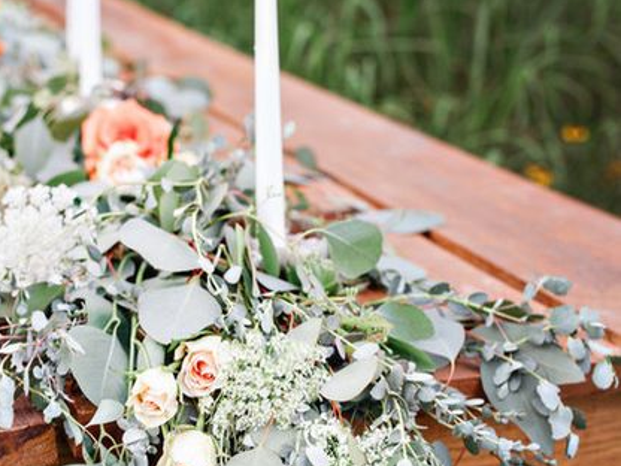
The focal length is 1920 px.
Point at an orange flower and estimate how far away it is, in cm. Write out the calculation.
Location: (124, 133)
Endpoints: (81, 135), (169, 132)
Size in the image = sqrt((169 - 81)^2 + (135 - 132)^2) = 88 px
True size ≈ 7.4 cm
Distance from the camera = focal length * true size / size in the image = 1920 * 7.4 / 88 = 161.5 cm
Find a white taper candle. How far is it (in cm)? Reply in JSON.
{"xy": [269, 102], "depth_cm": 134.9}
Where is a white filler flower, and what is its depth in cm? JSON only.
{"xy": [35, 238], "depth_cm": 133.8}
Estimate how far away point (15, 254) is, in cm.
133.7
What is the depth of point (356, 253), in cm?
134.8
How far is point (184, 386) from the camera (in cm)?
121.7
